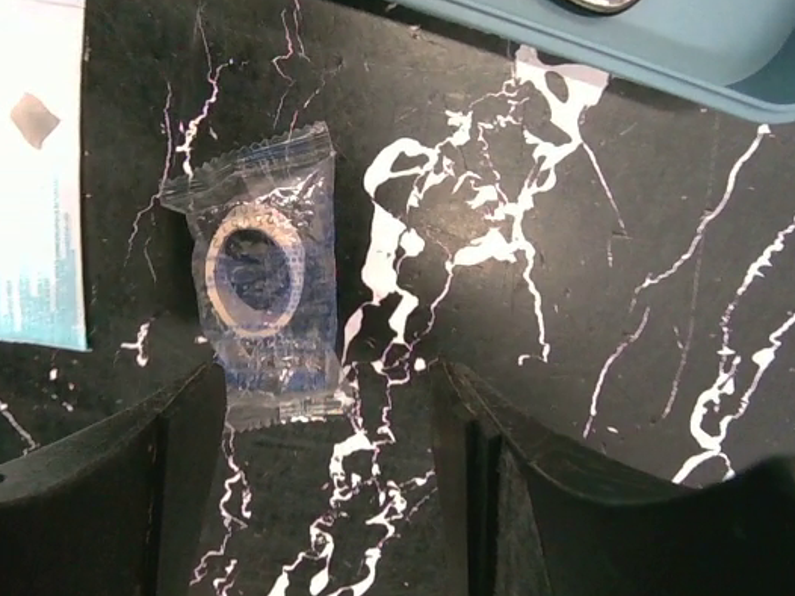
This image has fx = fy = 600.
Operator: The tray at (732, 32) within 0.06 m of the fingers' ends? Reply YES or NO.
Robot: NO
